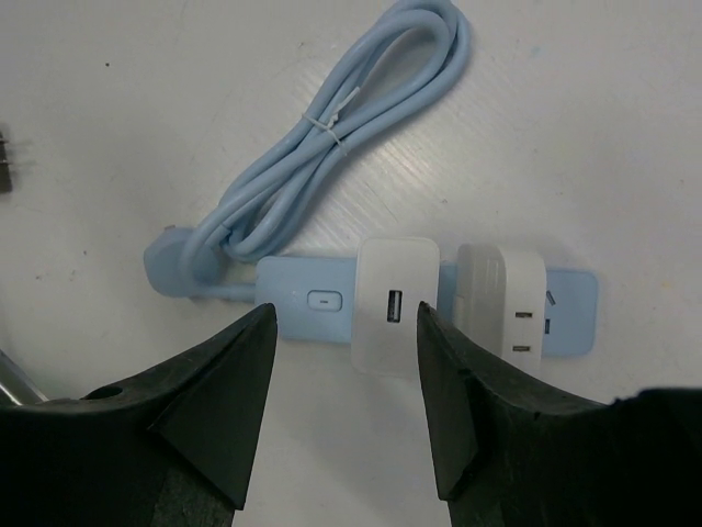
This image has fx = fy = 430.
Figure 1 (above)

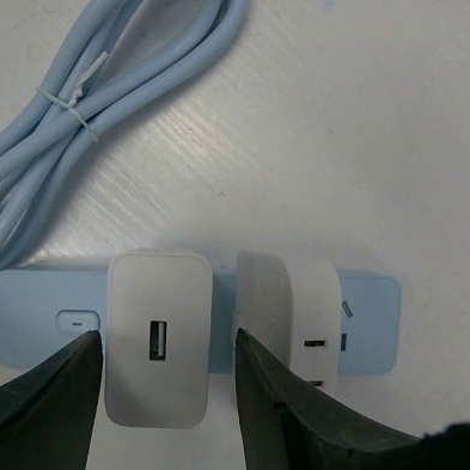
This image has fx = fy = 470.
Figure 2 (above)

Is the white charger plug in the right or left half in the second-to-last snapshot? right
